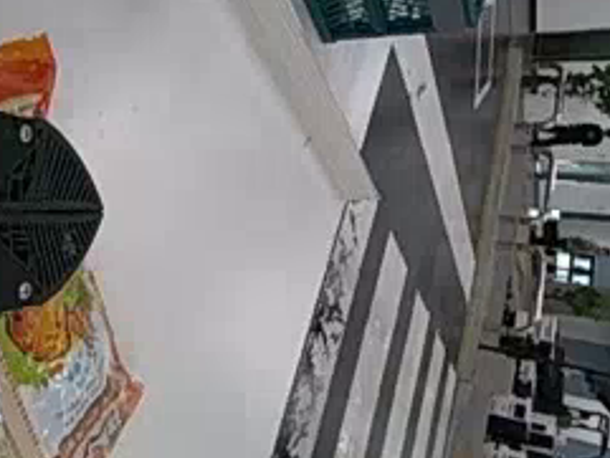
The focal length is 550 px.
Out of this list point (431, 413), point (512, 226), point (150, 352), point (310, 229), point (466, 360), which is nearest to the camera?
point (150, 352)

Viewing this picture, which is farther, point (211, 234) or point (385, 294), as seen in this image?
point (385, 294)

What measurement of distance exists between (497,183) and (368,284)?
445.9 cm

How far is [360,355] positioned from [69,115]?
3.012m

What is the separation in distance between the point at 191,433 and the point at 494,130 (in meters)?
7.432

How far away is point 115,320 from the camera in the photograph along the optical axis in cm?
35.7

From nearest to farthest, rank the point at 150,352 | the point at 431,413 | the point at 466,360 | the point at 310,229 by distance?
the point at 150,352 → the point at 310,229 → the point at 431,413 → the point at 466,360

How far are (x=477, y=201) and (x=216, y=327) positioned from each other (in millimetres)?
6360

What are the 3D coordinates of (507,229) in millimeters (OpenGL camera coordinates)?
(2637, 6, -7432)

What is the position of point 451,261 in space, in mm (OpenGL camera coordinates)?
(1392, -312, -5408)

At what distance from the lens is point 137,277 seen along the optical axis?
1.226 ft

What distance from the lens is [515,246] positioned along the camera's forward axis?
704.6cm

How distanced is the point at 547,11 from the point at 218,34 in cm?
1022.2

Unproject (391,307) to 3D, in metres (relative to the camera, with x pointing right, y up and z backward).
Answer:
(0.546, -0.505, -3.630)

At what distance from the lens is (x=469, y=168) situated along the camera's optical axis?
19.160ft

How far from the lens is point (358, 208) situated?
2.914 metres

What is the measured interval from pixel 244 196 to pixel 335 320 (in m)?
2.351

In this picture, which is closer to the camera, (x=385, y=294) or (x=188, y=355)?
(x=188, y=355)

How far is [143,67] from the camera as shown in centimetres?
35.8

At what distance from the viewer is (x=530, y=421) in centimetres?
857.6

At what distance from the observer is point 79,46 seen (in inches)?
12.23

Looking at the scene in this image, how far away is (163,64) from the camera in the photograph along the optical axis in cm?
37.7

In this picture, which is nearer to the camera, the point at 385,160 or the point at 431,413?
the point at 385,160
